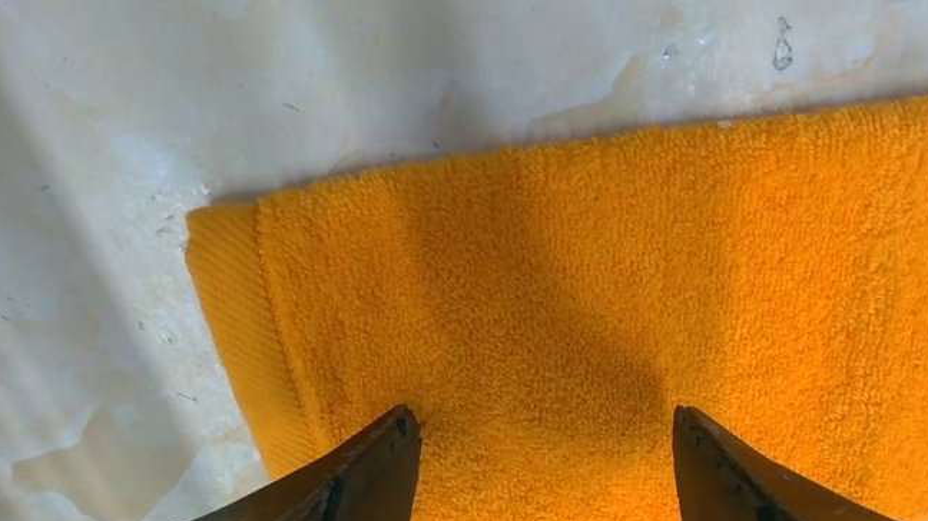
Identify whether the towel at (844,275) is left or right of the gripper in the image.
right
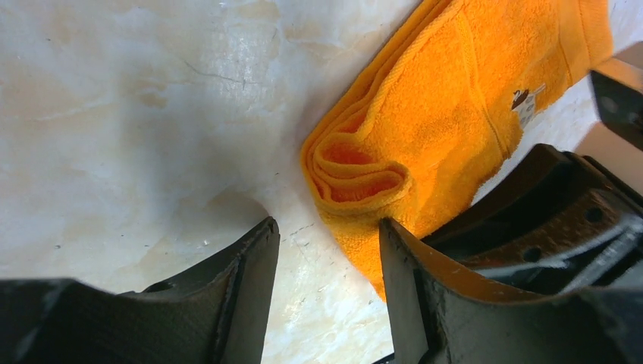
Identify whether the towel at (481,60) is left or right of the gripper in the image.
right
